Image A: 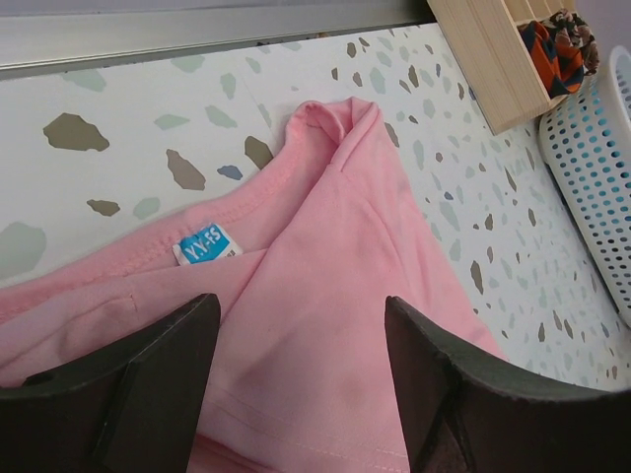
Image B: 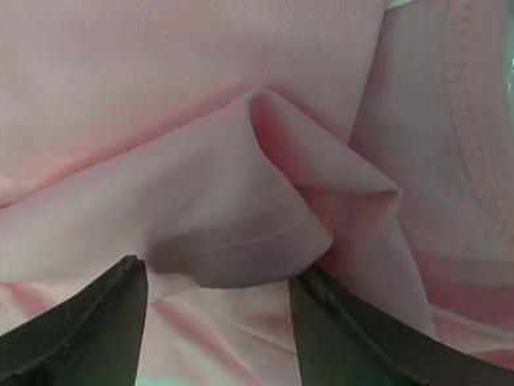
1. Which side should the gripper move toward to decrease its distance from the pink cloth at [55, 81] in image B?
Left
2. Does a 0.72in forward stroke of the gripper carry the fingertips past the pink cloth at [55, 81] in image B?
No
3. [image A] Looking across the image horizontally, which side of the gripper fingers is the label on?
Left
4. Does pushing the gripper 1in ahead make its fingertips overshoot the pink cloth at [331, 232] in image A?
No
